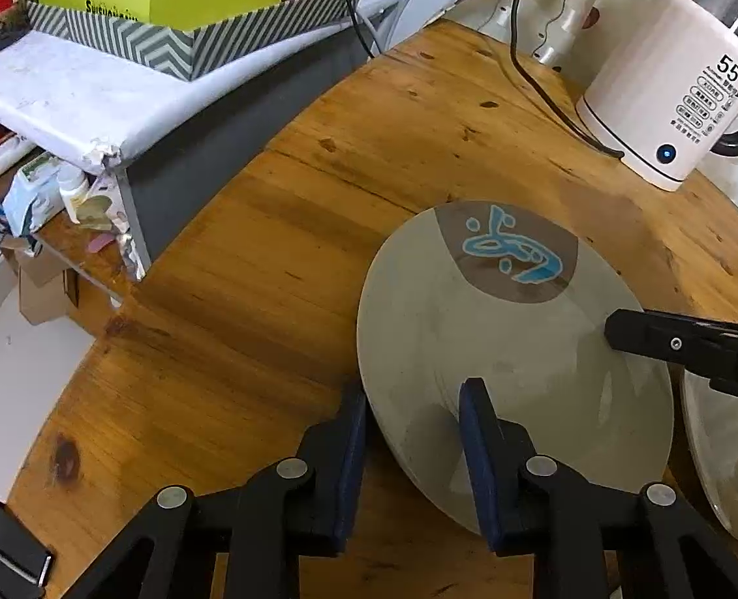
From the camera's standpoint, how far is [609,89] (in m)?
0.29

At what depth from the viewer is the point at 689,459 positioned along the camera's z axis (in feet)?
0.48

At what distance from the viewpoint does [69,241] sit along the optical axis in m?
0.42

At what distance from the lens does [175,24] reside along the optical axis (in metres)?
0.20

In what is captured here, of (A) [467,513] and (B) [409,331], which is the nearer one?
(A) [467,513]

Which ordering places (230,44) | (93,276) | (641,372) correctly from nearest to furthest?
(641,372)
(230,44)
(93,276)

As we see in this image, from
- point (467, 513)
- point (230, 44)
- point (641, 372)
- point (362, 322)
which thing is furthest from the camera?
point (230, 44)

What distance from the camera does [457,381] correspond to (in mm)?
140

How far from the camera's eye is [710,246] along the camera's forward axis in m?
0.28

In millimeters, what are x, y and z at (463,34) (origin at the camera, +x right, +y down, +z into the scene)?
(102, -308, 383)

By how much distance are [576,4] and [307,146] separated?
416 millimetres

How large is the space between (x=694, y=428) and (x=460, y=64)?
34.0 centimetres

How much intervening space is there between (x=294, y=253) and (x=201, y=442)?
0.08 metres

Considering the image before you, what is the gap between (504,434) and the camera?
3.68 inches

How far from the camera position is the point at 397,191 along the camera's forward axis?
0.20 m

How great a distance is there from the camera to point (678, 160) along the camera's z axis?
0.908ft

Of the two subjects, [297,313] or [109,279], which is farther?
[109,279]

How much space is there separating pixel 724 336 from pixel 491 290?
9.7cm

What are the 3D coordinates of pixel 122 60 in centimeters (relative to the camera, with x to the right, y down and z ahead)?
(-18.7, -17.1, 21.5)

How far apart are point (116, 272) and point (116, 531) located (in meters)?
0.42

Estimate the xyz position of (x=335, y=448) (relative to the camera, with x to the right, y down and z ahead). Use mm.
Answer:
(-8, 36, 91)

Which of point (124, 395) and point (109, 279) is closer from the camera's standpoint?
point (124, 395)

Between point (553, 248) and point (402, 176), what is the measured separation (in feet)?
0.28
